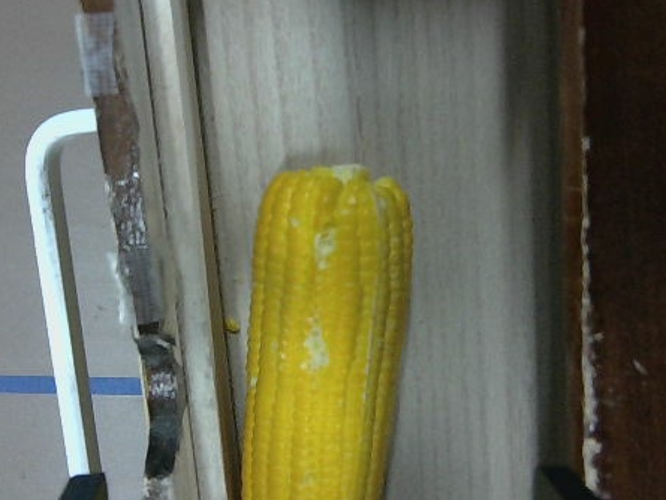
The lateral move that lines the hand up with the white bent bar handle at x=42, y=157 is 0.083 meters left.
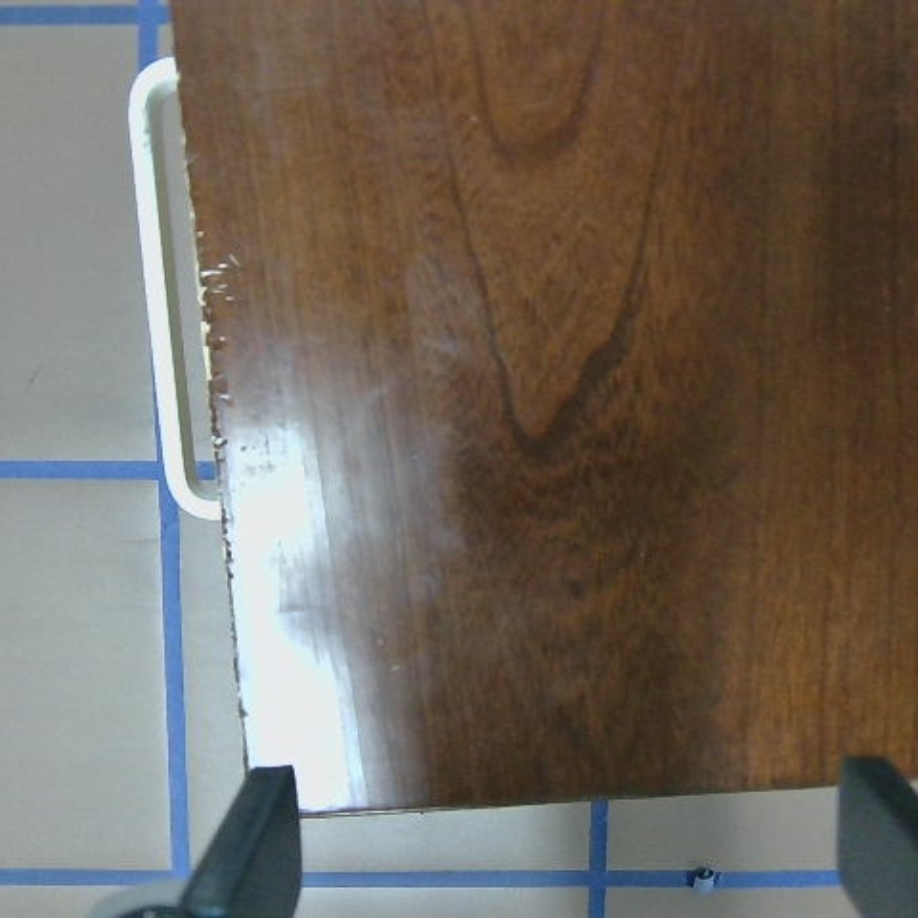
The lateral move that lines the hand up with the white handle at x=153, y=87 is 0.134 meters left.
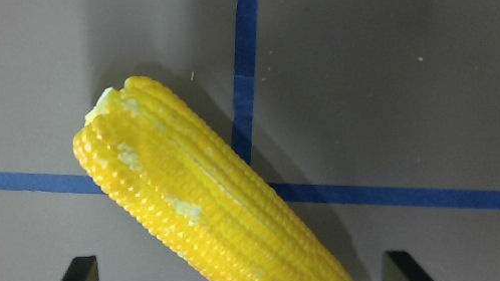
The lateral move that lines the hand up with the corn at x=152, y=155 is 0.032 meters left.
